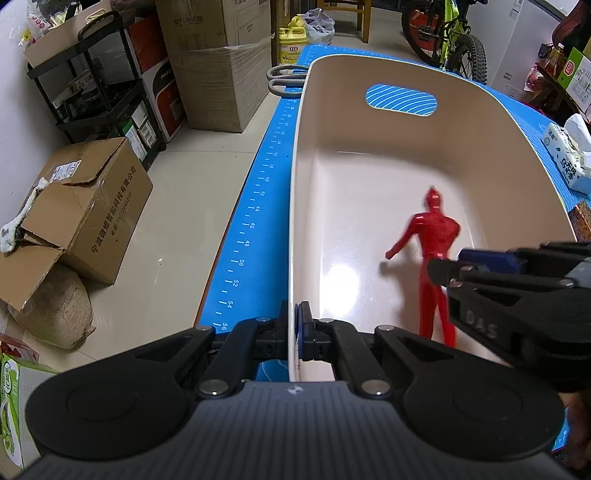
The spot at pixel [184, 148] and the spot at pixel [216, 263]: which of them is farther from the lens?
the spot at pixel [184, 148]
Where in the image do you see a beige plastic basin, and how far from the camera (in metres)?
[480, 155], 0.242 m
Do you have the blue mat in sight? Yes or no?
yes
